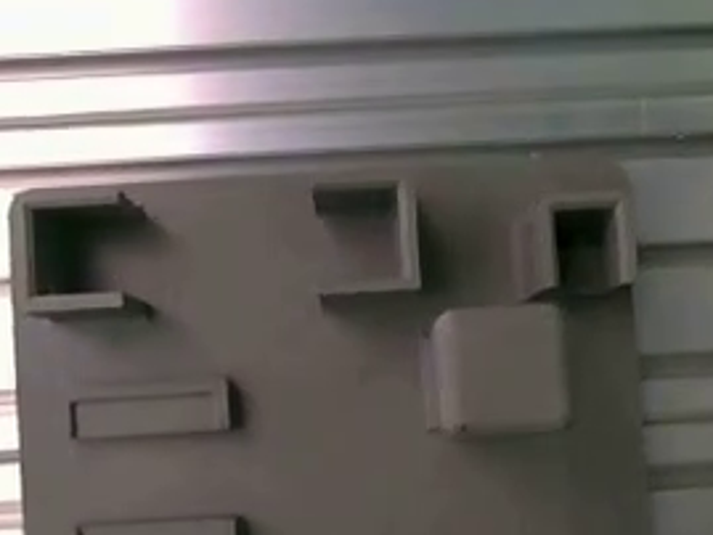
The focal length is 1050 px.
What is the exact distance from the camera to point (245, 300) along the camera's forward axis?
369mm

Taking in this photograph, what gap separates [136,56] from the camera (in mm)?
386

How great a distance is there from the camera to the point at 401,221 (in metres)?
0.34

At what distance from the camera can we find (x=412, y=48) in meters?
0.39

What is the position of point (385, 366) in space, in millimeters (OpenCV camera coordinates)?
(10, 35, 367)

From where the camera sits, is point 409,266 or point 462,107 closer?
point 409,266

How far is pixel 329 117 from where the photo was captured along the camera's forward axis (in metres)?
0.38

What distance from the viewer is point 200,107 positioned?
1.260 ft

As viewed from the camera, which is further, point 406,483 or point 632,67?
point 632,67

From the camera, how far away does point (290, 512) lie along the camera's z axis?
1.181ft

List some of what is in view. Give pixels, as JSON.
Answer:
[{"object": "grey holder block", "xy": [314, 308]}]

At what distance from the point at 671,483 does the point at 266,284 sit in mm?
162

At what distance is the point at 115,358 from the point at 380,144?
12.1 centimetres

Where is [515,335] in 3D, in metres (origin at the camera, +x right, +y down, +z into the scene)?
(0.035, 0.015, 0.229)

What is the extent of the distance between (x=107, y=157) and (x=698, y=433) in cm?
23.4

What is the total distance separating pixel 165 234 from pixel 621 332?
6.49 inches

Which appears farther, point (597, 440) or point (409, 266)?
point (597, 440)

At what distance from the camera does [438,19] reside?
0.39 meters
